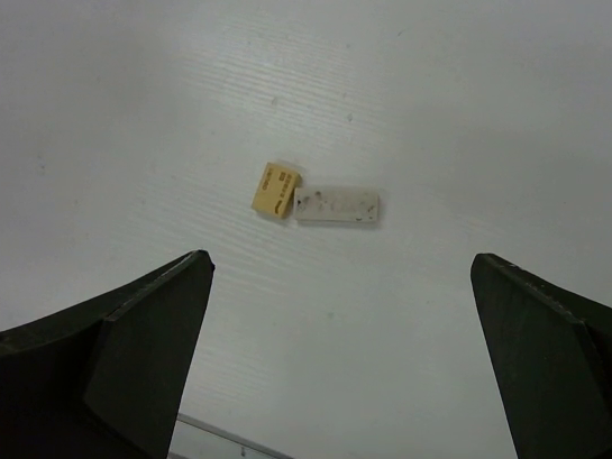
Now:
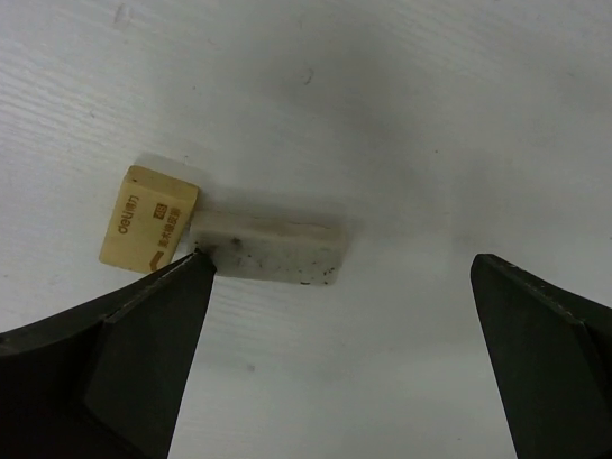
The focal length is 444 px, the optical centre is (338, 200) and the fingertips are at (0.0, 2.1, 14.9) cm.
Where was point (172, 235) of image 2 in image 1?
[286, 190]
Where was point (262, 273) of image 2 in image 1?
[333, 213]
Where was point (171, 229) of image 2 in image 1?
[286, 187]
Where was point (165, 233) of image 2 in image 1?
[283, 189]
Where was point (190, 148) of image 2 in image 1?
[298, 155]
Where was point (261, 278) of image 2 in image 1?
[332, 216]
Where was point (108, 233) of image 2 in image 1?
[257, 190]
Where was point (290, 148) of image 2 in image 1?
[345, 147]
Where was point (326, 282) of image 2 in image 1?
[370, 217]
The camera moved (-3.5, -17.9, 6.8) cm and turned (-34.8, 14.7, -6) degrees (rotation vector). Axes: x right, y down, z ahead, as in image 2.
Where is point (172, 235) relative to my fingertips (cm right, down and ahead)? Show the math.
Match in image 1: (286, 190)
Lens distortion: small
Without the rotation = (286, 190) rotated by (34.8, -14.7, 6) degrees = (150, -155)
Shift in y = -155 − 235 = -390 px
Pixels from centre = -155 − 200 = -355 px
Depth = (focal length × move down − pixels from centre × move ahead) / shift = (444 × (-17.9) − (-355) × 6.8) / (-390) = (-7947.6 − (-2414)) / (-390) = -5533.6 / (-390) = 14.2 cm
Right of the camera = (x − centre x) × depth / focal length = (172 − 338) × 14.2 / 444 = -5.3 cm
Down from the camera = (y − centre y) × depth / focal length = (235 − 200) × 14.2 / 444 = 1.1 cm
From the fingertips = (right, down, depth) − fingertips = (-5.3, 1.1, 14.2) − (0.0, 2.1, 14.9) = (-5.3, -1.0, -0.7) cm
Between the fingers? no
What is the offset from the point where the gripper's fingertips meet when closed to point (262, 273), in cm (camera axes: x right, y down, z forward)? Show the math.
Match in image 1: (333, 213)
Lens distortion: small
Without the rotation = (333, 213) rotated by (34.8, -14.7, 6) degrees = (215, -105)
Shift in y = -105 − 273 = -378 px
Pixels from centre = -105 − 200 = -305 px
Depth = (focal length × move down − pixels from centre × move ahead) / shift = (444 × (-17.9) − (-305) × 6.8) / (-378) = (-7947.6 − (-2074)) / (-378) = -5873.6 / (-378) = 15.5 cm
Right of the camera = (x − centre x) × depth / focal length = (262 − 338) × 15.5 / 444 = -2.7 cm
Down from the camera = (y − centre y) × depth / focal length = (273 − 200) × 15.5 / 444 = 2.5 cm
From the fingertips = (right, down, depth) − fingertips = (-2.7, 2.5, 15.5) − (0.0, 2.1, 14.9) = (-2.7, 0.4, 0.6) cm
Between the fingers? maybe
